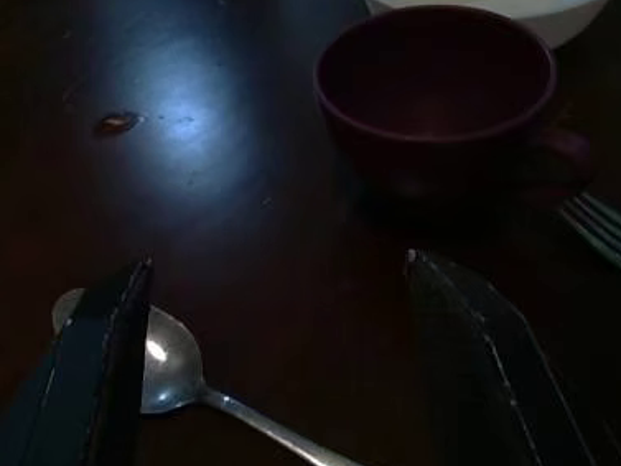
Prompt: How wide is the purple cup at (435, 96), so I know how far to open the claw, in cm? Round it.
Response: around 9cm

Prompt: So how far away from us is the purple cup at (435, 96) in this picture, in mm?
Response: around 323mm

